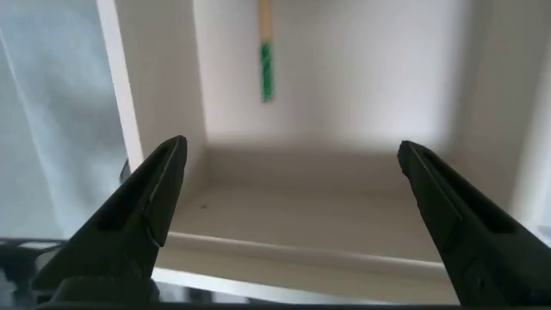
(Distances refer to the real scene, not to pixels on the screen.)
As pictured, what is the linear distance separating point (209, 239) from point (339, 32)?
0.271 metres

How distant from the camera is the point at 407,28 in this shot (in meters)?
0.307

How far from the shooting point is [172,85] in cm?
33.8

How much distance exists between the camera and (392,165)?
363mm

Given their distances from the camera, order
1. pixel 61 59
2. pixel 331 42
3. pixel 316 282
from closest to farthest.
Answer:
pixel 316 282, pixel 331 42, pixel 61 59

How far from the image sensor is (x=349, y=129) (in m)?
0.363

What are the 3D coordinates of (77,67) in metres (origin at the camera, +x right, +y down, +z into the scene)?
(-0.607, -0.268, 0.858)

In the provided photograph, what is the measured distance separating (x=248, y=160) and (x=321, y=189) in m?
0.113

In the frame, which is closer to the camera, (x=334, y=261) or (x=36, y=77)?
(x=334, y=261)

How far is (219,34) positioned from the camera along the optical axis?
364mm

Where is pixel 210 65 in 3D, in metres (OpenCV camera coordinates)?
(-0.088, -0.121, 0.381)

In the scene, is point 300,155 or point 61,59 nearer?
point 300,155

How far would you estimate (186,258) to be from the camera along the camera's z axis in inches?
10.39

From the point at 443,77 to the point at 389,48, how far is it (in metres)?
0.069

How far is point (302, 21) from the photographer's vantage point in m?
0.334

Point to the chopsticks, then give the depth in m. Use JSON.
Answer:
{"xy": [265, 52], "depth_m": 0.356}

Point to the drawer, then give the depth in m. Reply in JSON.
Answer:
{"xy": [301, 250], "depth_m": 0.258}

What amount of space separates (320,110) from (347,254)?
18.5 centimetres

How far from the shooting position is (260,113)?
0.387m
